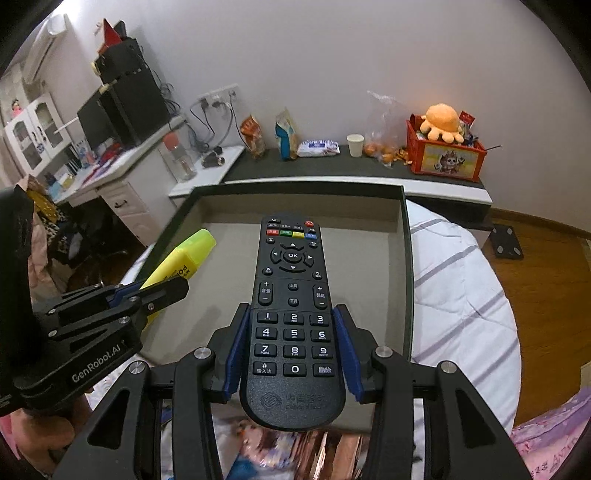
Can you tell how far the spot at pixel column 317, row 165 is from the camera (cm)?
Maybe 92.5 centimetres.
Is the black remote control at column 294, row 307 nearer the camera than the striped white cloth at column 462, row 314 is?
Yes.
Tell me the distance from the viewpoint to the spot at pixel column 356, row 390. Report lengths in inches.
Depth: 2.7 inches.
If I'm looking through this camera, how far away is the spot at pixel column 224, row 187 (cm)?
The spot at pixel column 224, row 187 sits about 29.0 centimetres away.
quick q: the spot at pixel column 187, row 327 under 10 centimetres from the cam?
No.
